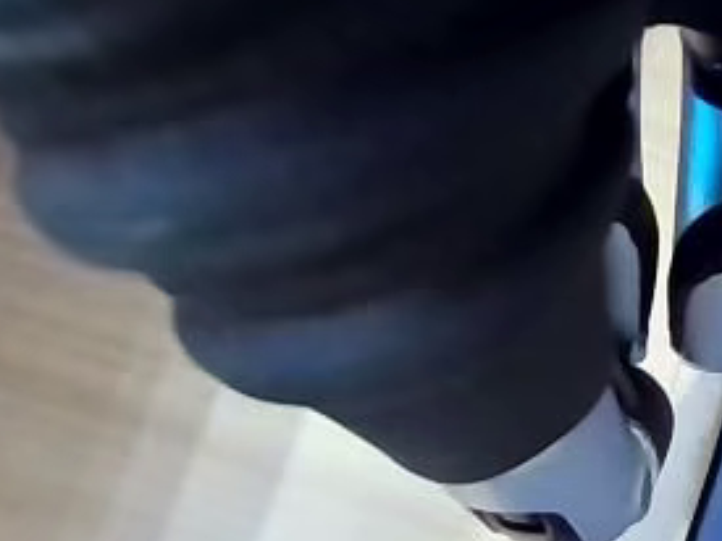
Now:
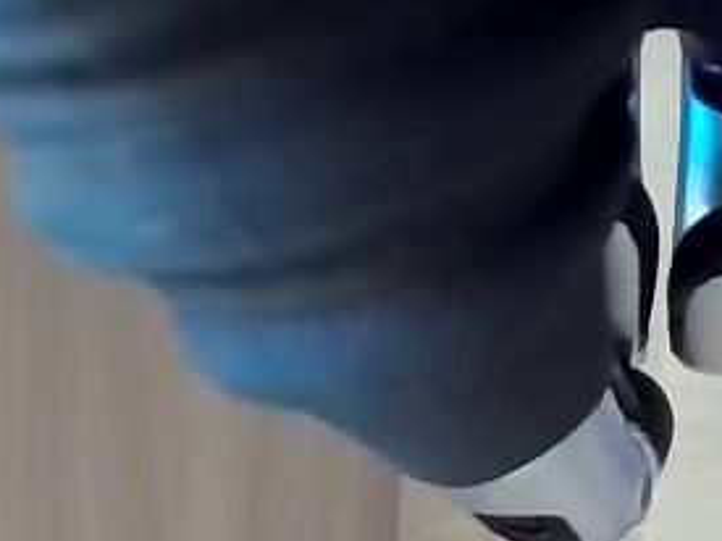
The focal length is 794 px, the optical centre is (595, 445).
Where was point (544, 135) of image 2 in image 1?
on the gripper
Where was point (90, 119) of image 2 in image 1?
on the gripper
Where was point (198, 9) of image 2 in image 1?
on the gripper
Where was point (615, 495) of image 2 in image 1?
on the gripper
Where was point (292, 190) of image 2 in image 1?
on the gripper
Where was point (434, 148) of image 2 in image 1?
on the gripper
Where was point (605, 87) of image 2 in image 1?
on the gripper
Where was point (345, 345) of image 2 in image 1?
on the gripper
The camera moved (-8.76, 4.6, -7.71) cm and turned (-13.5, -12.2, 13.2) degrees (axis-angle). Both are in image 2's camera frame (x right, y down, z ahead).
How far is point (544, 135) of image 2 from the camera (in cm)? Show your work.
Same point in image 1: it moves with the camera, so can't triangulate
Depth ≈ 5.5 cm
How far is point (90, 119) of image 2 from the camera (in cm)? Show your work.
Same point in image 1: it moves with the camera, so can't triangulate
Depth ≈ 4.6 cm
